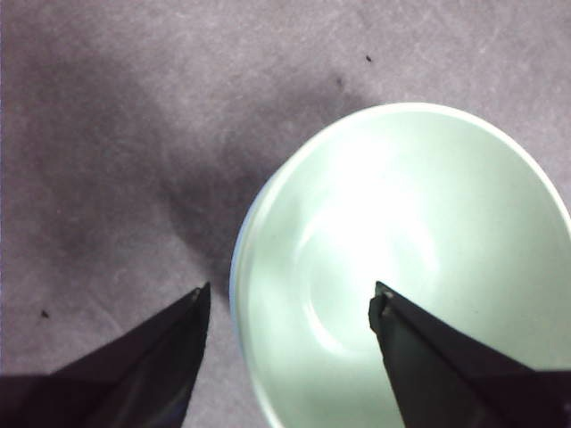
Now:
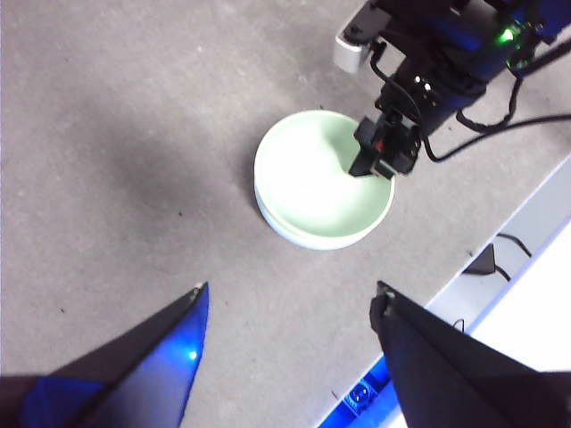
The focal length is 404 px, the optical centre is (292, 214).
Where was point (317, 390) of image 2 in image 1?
out of view
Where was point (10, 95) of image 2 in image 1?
out of view
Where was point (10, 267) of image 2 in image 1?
out of view
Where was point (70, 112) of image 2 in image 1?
out of view
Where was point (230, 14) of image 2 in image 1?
out of view
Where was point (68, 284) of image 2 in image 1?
out of view
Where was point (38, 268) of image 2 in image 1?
out of view
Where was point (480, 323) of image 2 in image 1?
out of view
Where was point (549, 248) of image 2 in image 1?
out of view
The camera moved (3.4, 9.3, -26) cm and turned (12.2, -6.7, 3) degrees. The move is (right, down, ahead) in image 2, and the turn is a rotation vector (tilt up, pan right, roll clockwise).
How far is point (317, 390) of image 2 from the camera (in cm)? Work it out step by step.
In image 1: out of view, so can't triangulate
Depth by eye: about 40.7 cm
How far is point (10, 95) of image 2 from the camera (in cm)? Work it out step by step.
In image 1: out of view, so can't triangulate
Depth by eye: about 46.7 cm
